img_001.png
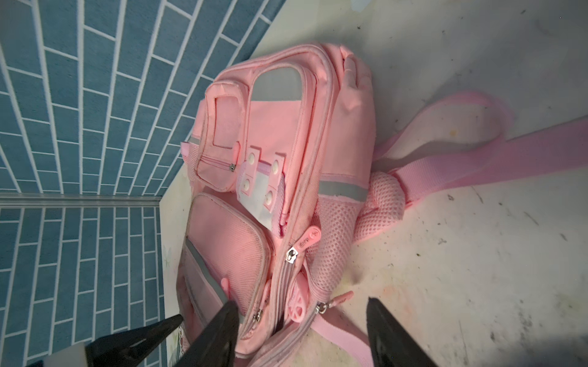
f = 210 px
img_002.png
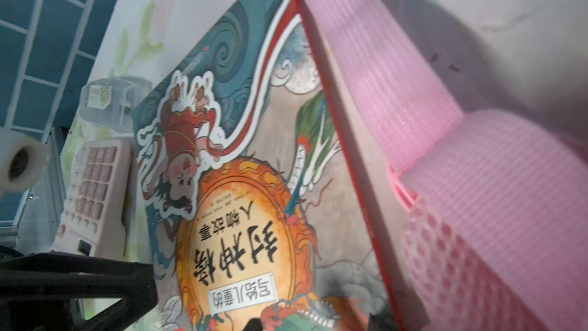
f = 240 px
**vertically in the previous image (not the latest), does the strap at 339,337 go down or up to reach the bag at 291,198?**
Up

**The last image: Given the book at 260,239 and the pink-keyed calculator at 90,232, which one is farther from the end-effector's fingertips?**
The pink-keyed calculator

